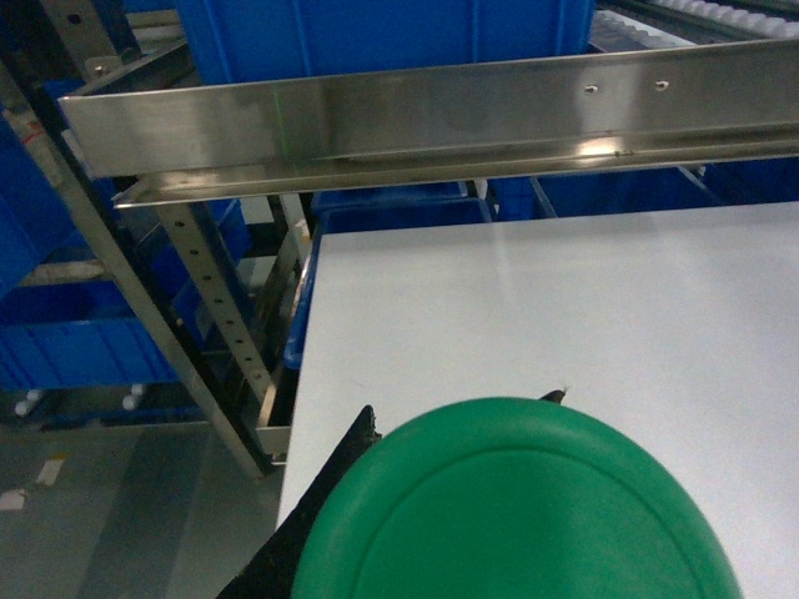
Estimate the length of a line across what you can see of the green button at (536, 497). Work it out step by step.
Physical size ≈ 5.7 cm
Opposite edges: (328, 497), (689, 497)
Apparent size = 689 − 328 = 361 px
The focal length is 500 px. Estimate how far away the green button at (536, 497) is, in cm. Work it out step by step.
Depth = focal length × physical size ÷ apparent size = 500 × 5.7 ÷ 361 = 7.9 cm
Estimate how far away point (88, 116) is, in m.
0.42
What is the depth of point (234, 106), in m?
0.41
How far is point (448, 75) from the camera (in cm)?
40.5
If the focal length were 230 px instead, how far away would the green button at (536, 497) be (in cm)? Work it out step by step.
Depth = focal length × physical size ÷ apparent size = 230 × 5.7 ÷ 361 = 3.6 cm
